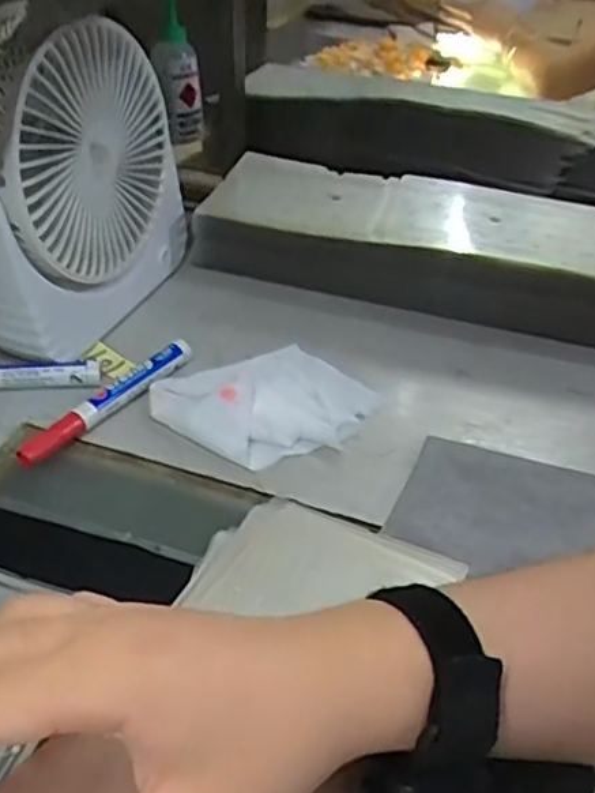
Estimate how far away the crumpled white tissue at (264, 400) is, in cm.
49.1
